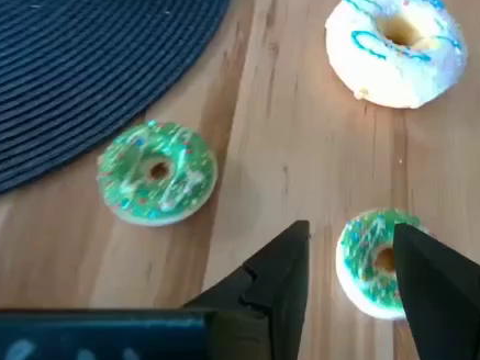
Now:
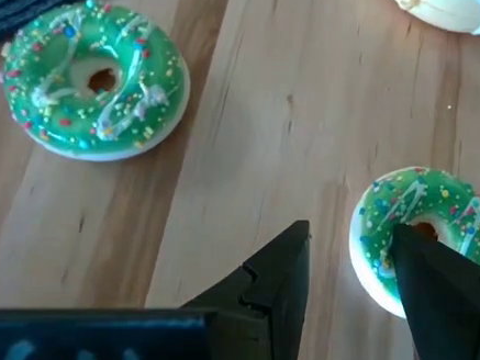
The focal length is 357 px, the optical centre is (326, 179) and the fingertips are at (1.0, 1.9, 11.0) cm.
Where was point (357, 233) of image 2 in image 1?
[341, 258]
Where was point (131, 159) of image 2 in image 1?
[182, 222]
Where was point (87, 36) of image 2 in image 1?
[150, 144]
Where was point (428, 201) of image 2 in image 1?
[387, 231]
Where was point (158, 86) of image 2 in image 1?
[199, 171]
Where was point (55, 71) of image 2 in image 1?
[132, 169]
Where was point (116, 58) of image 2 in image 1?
[168, 156]
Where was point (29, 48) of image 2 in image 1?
[115, 157]
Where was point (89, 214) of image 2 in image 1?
[154, 263]
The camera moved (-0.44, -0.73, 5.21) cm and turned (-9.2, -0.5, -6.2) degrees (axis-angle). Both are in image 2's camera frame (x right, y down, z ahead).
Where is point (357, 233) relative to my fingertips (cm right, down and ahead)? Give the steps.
Same point in image 1: (341, 258)
Lens distortion: small
Corrected for the turn = (341, 258) rotated by (9.2, 0.5, 6.2) degrees = (338, 201)
Disparity in y = 201 - 233 = -32 px
Pixels from centre = 201 - 179 = 22 px
Depth = (focal length × move down - pixels from centre × move ahead) / disparity = (357 × (-0.73) - 22 × 5.21) / (-32) = (-260.61 - 114.62) / (-32) = -375.23 / (-32) = 11.7 cm
Right of the camera = (x - centre x) × depth / focal length = (357 - 326) × 11.7 / 357 = 1.0 cm
Down from the camera = (y - centre y) × depth / focal length = (233 - 179) × 11.7 / 357 = 1.8 cm
Offset = (right, down, depth) - fingertips = (1.0, 1.8, 11.7) - (1.0, 1.9, 11.0) = (0.0, -0.1, 0.7) cm
If I closed now, would that point be between the fingertips? maybe
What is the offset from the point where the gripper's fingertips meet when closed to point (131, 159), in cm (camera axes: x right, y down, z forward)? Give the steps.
Same point in image 1: (182, 222)
Lens distortion: small
Corrected for the turn = (182, 222) rotated by (9.2, 0.5, 6.2) degrees = (185, 149)
Disparity in x = 185 - 131 = 54 px
Pixels from centre = 185 - 326 = -141 px
Depth = (focal length × move right - pixels from centre × move ahead) / disparity = (357 × (-0.44) - (-141) × 5.21) / 54 = (-157.08 - (-734.61)) / 54 = 577.53 / 54 = 10.7 cm
Right of the camera = (x - centre x) × depth / focal length = (131 - 326) × 10.7 / 357 = -5.8 cm
Down from the camera = (y - centre y) × depth / focal length = (159 - 179) × 10.7 / 357 = -0.6 cm
Offset = (right, down, depth) - fingertips = (-5.8, -0.6, 10.7) - (1.0, 1.9, 11.0) = (-6.8, -2.5, -0.3) cm
If I closed now, would that point be between the fingertips? no
